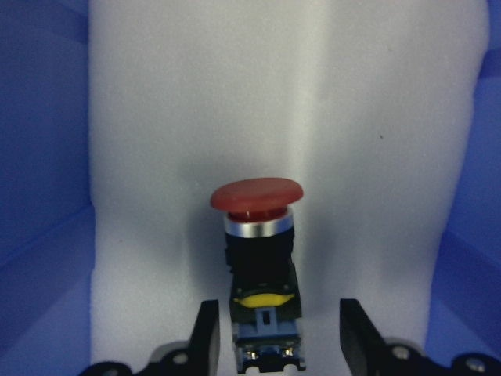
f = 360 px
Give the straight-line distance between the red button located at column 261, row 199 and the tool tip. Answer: 5.5cm in a straight line.
